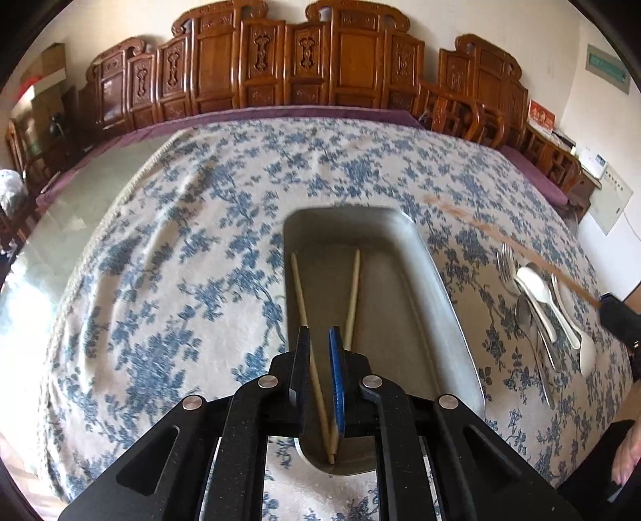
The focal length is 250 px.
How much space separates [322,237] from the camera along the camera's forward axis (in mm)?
247

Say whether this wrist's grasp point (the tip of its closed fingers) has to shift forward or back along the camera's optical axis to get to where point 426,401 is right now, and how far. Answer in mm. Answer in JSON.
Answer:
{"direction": "back", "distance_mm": 57}

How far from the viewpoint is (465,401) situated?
0.14 m

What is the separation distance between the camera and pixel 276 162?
378mm

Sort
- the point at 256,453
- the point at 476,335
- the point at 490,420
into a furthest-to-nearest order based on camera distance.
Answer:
the point at 476,335 > the point at 490,420 > the point at 256,453

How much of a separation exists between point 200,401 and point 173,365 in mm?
142

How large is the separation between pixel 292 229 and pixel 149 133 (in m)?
1.21

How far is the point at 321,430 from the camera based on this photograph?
15.2 cm

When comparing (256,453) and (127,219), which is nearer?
(256,453)

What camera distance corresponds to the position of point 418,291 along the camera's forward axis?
0.711 feet

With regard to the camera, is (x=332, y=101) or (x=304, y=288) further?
(x=332, y=101)

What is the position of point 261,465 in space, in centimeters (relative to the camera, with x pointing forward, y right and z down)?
(5.0, -1.6, 5.2)

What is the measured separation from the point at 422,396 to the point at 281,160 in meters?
0.39

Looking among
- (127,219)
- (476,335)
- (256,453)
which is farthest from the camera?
(127,219)

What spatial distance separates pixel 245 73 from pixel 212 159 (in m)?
0.92

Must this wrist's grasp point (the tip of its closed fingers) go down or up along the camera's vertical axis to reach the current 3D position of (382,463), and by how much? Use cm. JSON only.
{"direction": "down", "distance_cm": 1.8}

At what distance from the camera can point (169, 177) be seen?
355 millimetres

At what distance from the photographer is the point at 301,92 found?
962 mm

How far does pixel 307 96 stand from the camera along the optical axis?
97.7 cm

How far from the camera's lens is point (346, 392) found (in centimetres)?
7.7

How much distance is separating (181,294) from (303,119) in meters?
0.52

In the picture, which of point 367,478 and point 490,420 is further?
point 490,420

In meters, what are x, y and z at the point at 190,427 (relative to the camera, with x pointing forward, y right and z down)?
(0.055, -0.039, 0.046)

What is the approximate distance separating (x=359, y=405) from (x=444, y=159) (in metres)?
0.54

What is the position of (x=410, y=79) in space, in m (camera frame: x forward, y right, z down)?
(0.910, 0.462, -0.987)

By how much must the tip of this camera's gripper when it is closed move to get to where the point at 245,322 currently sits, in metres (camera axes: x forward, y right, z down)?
(0.075, -0.065, 0.008)

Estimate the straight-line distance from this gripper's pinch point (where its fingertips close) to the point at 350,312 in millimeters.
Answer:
89
